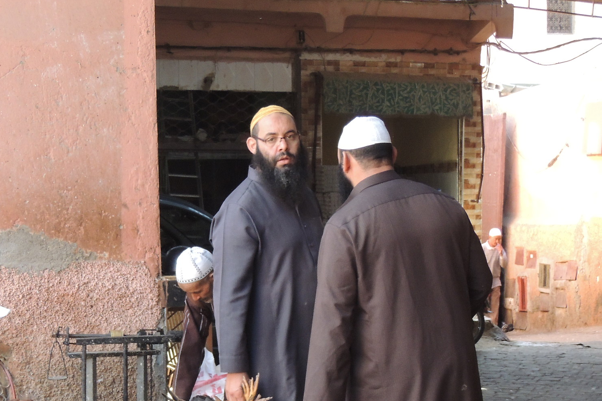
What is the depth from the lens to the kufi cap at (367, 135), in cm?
478.1
